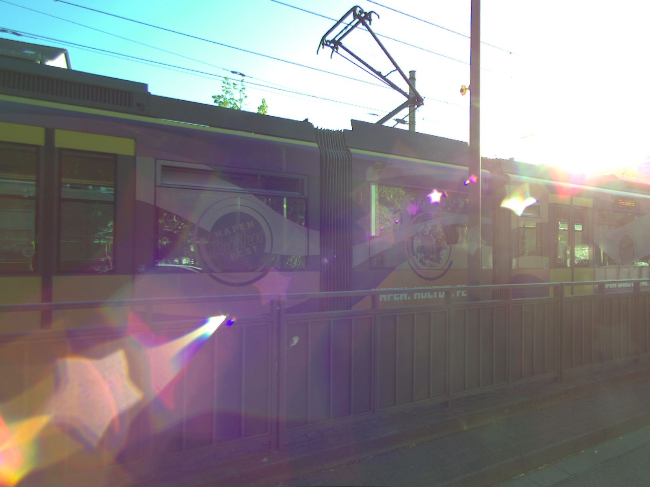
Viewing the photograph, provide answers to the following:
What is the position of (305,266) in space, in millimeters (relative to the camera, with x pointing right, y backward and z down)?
(-264, -5473, 299)

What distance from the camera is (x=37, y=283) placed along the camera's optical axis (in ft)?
13.5

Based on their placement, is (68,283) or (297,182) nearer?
(68,283)

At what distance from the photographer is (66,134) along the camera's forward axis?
14.0ft

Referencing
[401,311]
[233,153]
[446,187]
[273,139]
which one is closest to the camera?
[233,153]

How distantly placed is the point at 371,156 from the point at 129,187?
3.24 m

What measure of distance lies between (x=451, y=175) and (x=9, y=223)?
5892 millimetres

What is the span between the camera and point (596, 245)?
28.1ft

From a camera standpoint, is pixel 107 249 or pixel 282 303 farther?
pixel 282 303

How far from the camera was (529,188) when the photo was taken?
7583 mm

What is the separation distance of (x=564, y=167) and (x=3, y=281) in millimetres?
9678

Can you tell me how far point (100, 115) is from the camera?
175 inches

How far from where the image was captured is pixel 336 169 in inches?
224

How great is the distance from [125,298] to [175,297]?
0.50 metres

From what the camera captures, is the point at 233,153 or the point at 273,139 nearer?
the point at 233,153

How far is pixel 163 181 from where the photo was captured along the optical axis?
4.68 metres

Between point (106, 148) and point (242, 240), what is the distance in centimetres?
172

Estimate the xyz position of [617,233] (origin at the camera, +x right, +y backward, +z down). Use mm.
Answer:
(6819, -8966, -238)

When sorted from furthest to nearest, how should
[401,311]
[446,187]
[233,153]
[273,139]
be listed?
[446,187] → [401,311] → [273,139] → [233,153]

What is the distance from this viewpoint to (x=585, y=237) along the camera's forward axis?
834cm

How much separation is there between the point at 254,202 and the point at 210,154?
0.75m

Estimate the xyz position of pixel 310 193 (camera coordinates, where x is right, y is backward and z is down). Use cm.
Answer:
(-20, -554, -66)

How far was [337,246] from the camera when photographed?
5.64 m
